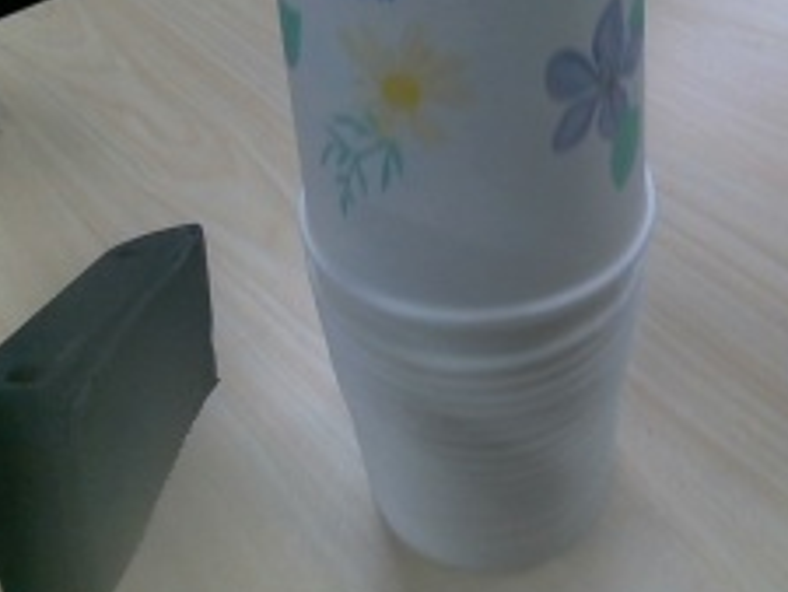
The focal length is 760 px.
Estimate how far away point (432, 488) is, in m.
0.180
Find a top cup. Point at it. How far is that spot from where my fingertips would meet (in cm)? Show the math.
Where the fingertips would meet: pixel (496, 264), depth ~ 11.2 cm
Top cup: pixel (460, 29), depth ~ 10.6 cm
Ahead = object depth - fingertip depth = 10.6 - 11.2 = -0.6 cm
Right of the fingertips ~ -0.6 cm
Down from the fingertips ~ -3.3 cm
Total distance = sqrt(ahead**2 + right**2 + down**2) = sqrt((-0.6)**2 + (-0.6)**2 + (-3.3)**2) = 3.4 cm
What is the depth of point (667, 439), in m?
0.232
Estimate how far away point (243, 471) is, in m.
0.236
